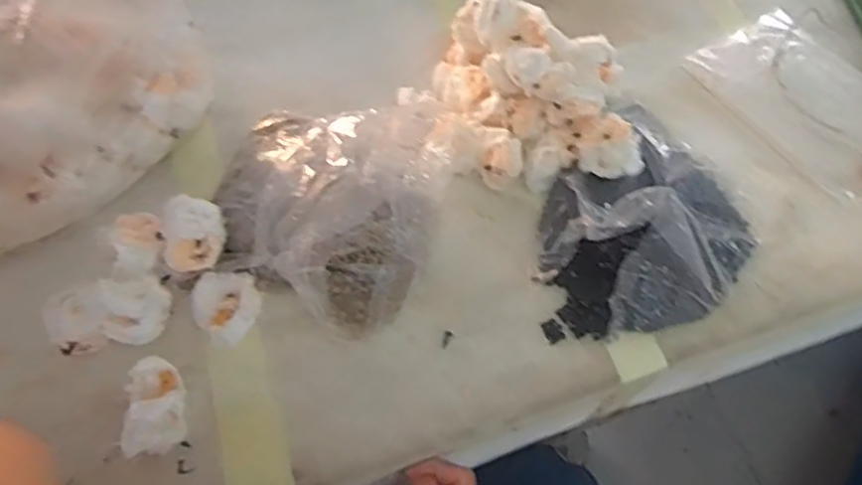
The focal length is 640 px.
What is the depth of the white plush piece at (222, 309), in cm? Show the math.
Edge pixels: (226, 272), (226, 347)
True size ~ 5.9 cm
Size in pixels = 347 - 272 = 75 px
Distance = focal length * true size / size in pixels = 640 * 5.9 / 75 = 50.3 cm
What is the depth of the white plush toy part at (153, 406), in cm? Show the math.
Edge pixels: (153, 355), (153, 453)
True size ~ 7.1 cm
Size in pixels = 453 - 355 = 98 px
Distance = focal length * true size / size in pixels = 640 * 7.1 / 98 = 46.4 cm
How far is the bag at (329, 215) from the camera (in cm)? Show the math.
Edge pixels: (352, 112), (352, 337)
True size ~ 19.2 cm
Size in pixels = 337 - 112 = 225 px
Distance = focal length * true size / size in pixels = 640 * 19.2 / 225 = 54.6 cm
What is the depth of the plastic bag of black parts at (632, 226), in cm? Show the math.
Edge pixels: (638, 104), (638, 332)
True size ~ 19.3 cm
Size in pixels = 332 - 104 = 228 px
Distance = focal length * true size / size in pixels = 640 * 19.3 / 228 = 54.2 cm
